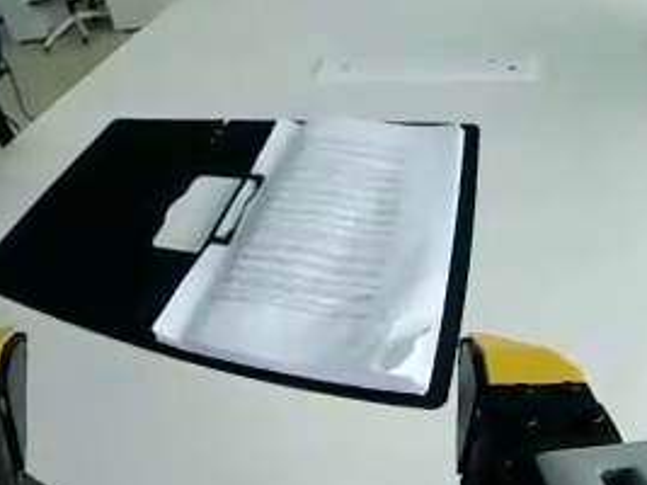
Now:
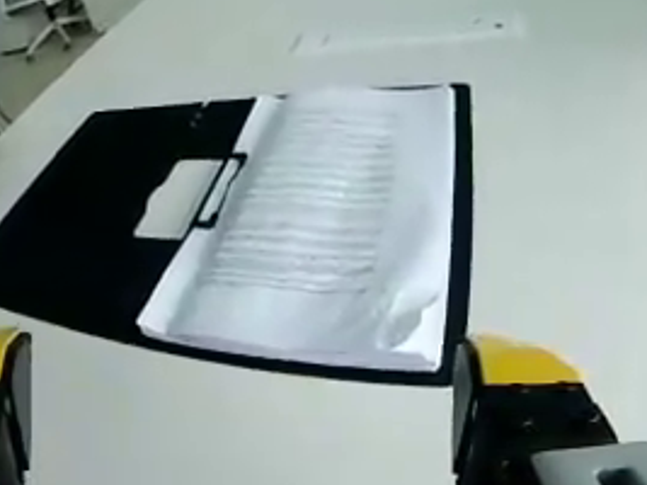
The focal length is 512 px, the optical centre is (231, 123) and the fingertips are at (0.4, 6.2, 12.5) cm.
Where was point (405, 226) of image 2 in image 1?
[407, 258]
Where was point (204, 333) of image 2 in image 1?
[215, 344]
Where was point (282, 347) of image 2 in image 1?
[287, 363]
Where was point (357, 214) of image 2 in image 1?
[364, 243]
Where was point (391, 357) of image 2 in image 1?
[385, 379]
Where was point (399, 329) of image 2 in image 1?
[395, 354]
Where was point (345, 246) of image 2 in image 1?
[350, 272]
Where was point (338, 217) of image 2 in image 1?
[346, 244]
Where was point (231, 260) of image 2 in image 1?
[244, 278]
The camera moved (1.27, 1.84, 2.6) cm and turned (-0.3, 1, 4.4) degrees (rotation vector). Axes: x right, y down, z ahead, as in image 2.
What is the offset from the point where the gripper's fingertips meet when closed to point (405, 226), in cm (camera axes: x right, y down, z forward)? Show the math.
Same point in image 1: (407, 258)
Lens distortion: too large to triangulate
Depth by eye ≈ 35.2 cm
Right of the camera ≈ 12.7 cm
Down from the camera ≈ 7.5 cm
From the fingertips = (right, down, depth) − fingertips = (12.7, 7.5, 35.2) − (0.4, 6.2, 12.5) = (12.3, 1.3, 22.7) cm
Would closing now pinch that exact spot? no
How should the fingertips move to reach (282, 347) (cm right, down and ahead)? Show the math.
Same point in image 1: (287, 363)
Lens distortion: too large to triangulate
Depth by eye ≈ 30.2 cm
Right of the camera ≈ 3.2 cm
Down from the camera ≈ 14.3 cm
From the fingertips = (right, down, depth) − fingertips = (3.2, 14.3, 30.2) − (0.4, 6.2, 12.5) = (2.8, 8.1, 17.7) cm
Would closing now pinch that exact spot? no
